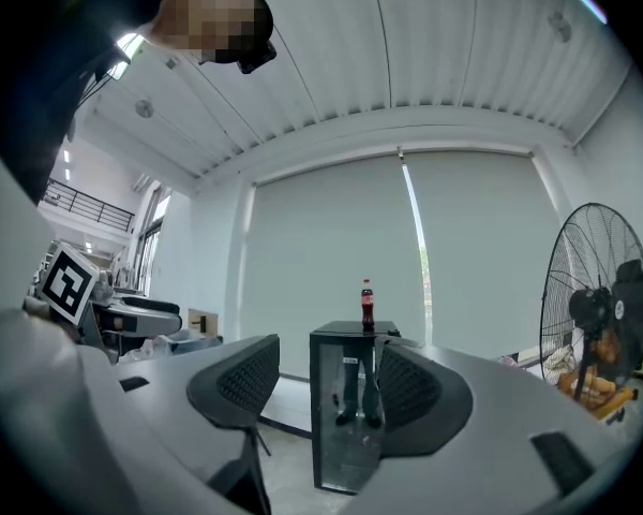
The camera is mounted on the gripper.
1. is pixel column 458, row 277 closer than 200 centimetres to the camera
Yes
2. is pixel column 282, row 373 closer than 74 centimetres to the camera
No
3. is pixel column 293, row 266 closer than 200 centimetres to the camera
Yes
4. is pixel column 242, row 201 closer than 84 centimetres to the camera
No
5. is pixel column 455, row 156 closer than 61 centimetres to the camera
No
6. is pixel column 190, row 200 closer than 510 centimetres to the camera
Yes
